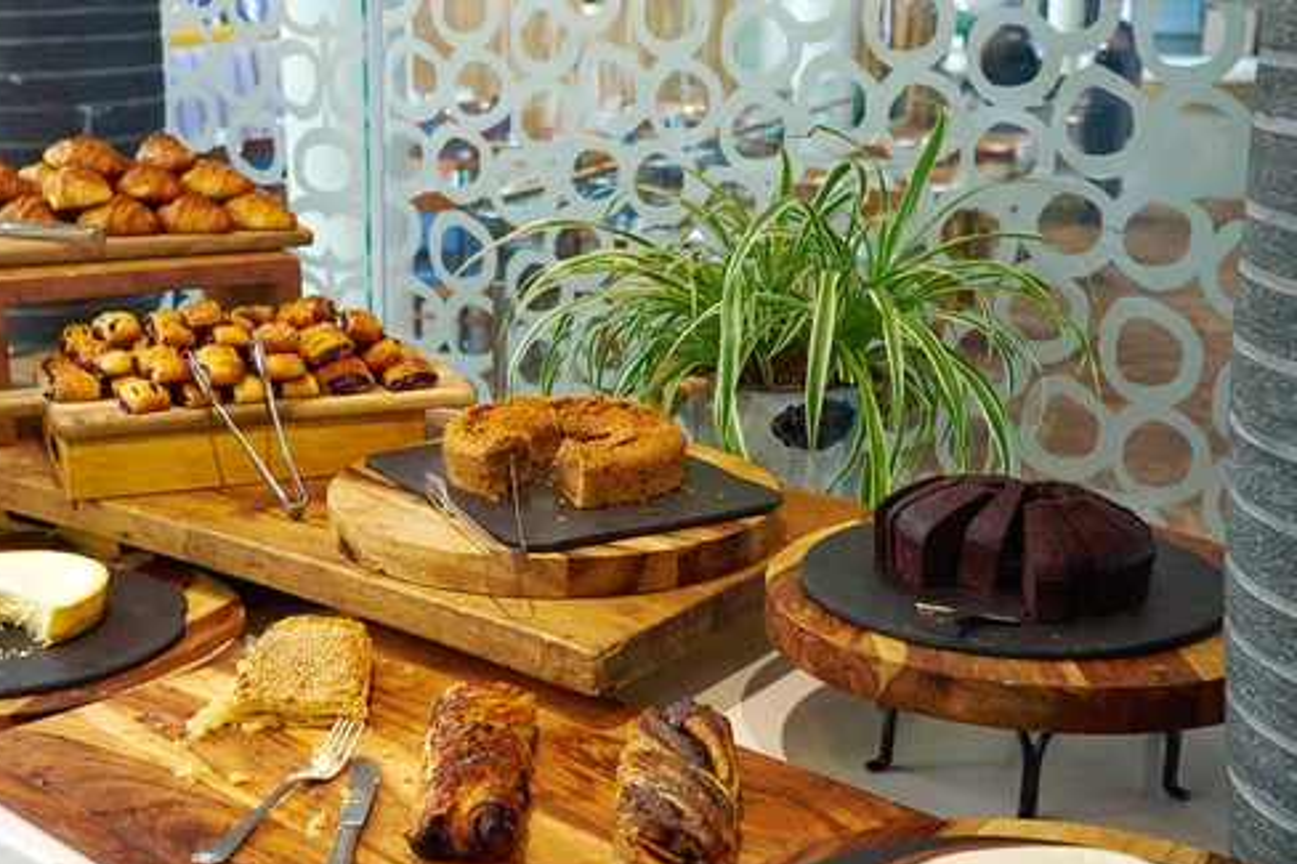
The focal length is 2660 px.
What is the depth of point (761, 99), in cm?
348.0
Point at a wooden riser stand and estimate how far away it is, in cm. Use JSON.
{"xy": [83, 283], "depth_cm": 279.4}
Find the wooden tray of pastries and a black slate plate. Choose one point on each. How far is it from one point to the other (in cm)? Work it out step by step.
Wooden tray of pastries: at (102, 203), depth ≈ 287.2 cm
Black slate plate: at (1077, 639), depth ≈ 209.5 cm
Gap across the image ≈ 99.5 cm
Depth gap = 287.2 − 209.5 = 77.7 cm
Distance = √(gap across the image² + depth gap²) = √(99.5² + 77.7²) = 126.2 cm
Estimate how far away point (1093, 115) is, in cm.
322.7
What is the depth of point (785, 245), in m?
3.05
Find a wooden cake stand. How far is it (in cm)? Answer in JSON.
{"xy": [1000, 679], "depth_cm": 204.5}
